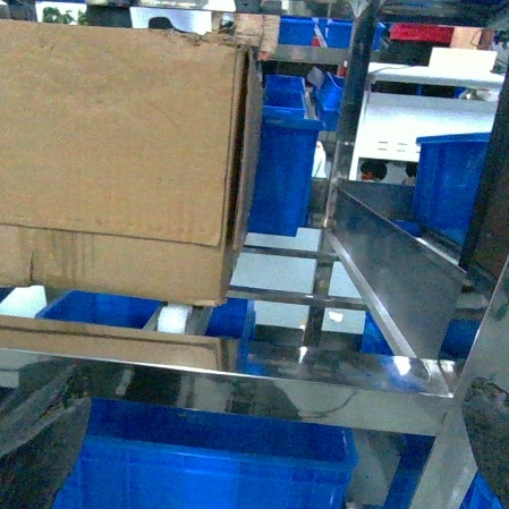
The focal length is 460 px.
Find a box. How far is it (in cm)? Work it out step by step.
Location: (57, 136)
Edges: (42, 285), (65, 25)
Size in pixels = sqrt((65 - 42)^2 + (285 - 25)^2) = 261 px
Physical size ≈ 19.3 cm
Distance = focal length * physical size / size in pixels = 460 * 19.3 / 261 = 34.0 cm
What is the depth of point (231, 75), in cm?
30.7
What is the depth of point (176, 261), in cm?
35.5
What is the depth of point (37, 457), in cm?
7.8
